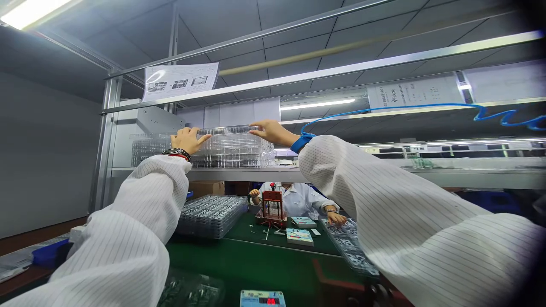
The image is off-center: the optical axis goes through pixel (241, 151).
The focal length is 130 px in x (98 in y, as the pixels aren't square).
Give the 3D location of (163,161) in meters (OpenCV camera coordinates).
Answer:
(-0.144, 0.024, 0.245)

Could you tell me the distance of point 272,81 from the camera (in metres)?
0.343

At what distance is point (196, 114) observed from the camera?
106.9cm

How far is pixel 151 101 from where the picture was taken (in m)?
0.513

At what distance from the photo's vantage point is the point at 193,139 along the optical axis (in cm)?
37.7

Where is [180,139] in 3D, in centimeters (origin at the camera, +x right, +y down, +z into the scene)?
(-17.2, -4.6, 36.8)

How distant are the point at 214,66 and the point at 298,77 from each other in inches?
13.90

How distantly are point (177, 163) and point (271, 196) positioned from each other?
2.718ft

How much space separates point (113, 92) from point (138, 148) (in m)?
0.410

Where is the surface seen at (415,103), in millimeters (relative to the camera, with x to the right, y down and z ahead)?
(807, -299, 614)

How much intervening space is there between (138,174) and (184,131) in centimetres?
20.1

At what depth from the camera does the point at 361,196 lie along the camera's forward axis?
14.4cm

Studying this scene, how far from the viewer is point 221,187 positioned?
2.654 metres

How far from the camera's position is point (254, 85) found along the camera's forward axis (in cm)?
35.5

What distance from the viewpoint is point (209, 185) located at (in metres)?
2.313

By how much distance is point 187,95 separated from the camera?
451mm
